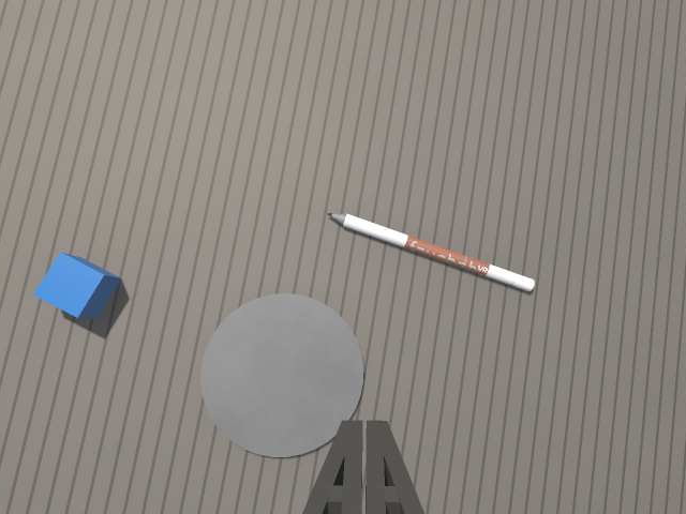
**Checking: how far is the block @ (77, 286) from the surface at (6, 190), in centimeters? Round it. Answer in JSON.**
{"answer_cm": 8}

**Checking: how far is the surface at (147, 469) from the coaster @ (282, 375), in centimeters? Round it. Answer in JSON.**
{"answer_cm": 8}

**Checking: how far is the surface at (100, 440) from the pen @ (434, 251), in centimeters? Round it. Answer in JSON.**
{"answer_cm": 21}

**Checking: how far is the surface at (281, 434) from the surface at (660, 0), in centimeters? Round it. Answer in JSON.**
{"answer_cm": 36}

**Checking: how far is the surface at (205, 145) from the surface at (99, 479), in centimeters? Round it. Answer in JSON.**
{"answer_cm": 19}

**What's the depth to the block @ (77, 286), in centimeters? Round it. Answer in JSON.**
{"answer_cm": 27}

